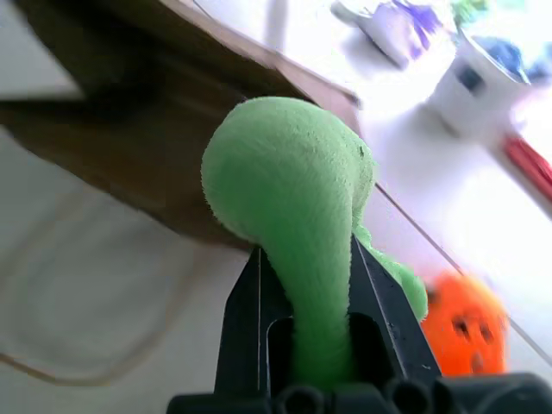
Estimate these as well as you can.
please estimate depth for the spot at (x=318, y=54)
Round it. -> Roughly 17 inches.
Is it the spot at (x=28, y=279) or the spot at (x=473, y=129) that's closer to the camera? -> The spot at (x=28, y=279).
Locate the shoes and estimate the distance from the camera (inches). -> Shoes not visible.
What depth does the camera see the green plush toy at (x=288, y=181) at? Round it. -> Roughly 3 inches.
